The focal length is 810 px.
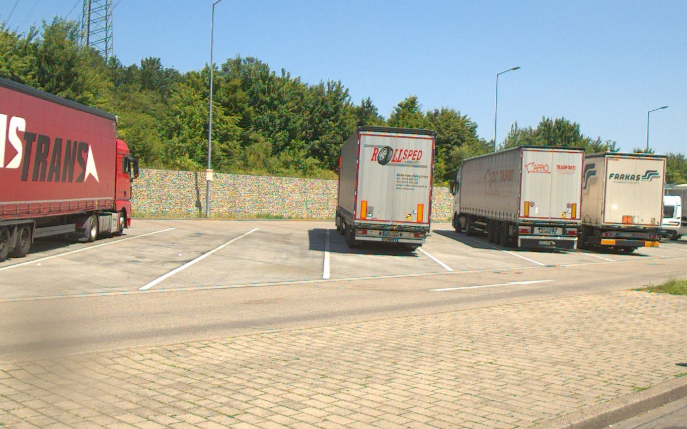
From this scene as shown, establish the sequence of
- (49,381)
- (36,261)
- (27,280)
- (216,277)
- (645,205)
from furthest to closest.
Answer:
(645,205) → (36,261) → (216,277) → (27,280) → (49,381)

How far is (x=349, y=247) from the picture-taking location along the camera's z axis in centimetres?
2937

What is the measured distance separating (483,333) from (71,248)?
1715 centimetres

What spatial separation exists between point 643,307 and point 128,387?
29.2ft

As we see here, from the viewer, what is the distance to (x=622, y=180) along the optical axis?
33.1 m

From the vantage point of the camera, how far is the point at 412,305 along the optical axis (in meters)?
13.2

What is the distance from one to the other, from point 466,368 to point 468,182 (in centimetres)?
3637

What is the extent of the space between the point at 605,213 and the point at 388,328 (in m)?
25.3

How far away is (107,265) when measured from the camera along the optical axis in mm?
19310

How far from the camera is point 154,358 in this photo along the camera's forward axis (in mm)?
7424

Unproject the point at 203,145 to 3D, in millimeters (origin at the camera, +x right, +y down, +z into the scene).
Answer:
(-8927, -4211, 51608)

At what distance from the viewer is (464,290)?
1601cm

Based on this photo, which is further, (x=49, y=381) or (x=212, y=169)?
(x=212, y=169)

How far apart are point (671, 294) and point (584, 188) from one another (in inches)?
710

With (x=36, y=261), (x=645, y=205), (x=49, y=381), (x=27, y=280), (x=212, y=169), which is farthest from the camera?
(x=212, y=169)

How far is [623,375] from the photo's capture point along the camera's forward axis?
7473mm

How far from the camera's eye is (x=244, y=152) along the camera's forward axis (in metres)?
55.1

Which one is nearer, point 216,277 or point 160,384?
point 160,384

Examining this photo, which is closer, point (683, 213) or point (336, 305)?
point (336, 305)

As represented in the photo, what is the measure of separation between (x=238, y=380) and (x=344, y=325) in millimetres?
3232

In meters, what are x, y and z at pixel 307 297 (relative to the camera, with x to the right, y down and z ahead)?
(-0.63, 1.40, 14.33)

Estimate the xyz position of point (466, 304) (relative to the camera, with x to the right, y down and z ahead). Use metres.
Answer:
(2.04, 1.42, 13.46)

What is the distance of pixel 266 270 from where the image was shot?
788 inches
